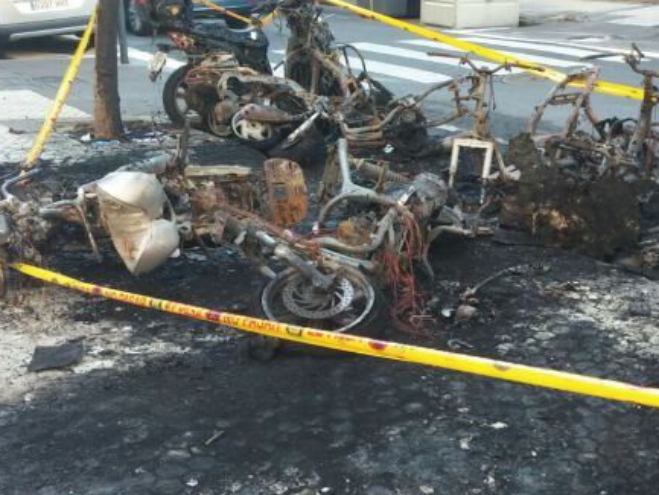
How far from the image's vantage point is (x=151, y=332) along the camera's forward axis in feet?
17.7

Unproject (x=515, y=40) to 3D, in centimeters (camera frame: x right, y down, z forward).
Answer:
(302, -337, 1672)

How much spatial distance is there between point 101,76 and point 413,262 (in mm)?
4792

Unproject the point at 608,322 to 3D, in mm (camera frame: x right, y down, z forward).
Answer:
(1444, 387, 5293)

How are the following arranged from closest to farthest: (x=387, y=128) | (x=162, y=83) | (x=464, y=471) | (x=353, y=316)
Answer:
1. (x=464, y=471)
2. (x=353, y=316)
3. (x=387, y=128)
4. (x=162, y=83)

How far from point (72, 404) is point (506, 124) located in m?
6.45

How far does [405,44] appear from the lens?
1604cm

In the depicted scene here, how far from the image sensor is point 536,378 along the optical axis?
3543mm

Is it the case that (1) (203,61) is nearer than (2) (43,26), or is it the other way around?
(1) (203,61)

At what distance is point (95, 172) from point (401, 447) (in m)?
4.97

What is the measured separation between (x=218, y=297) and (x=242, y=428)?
1.65m

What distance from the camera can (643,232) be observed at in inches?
252

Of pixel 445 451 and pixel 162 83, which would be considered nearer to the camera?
pixel 445 451

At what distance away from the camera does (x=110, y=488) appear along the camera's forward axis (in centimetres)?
386

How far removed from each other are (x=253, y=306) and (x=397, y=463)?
4.31ft

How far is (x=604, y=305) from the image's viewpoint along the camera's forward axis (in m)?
5.53

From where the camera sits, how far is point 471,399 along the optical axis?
14.5 feet

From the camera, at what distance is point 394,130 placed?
873 centimetres

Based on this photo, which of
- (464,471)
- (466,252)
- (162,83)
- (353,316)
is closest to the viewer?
(464,471)

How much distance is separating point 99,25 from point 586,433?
21.8 feet

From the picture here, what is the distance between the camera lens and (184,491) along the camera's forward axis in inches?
151

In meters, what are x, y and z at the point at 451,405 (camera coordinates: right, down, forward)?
(0.52, 0.67, 4.38)

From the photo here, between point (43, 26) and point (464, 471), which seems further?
point (43, 26)
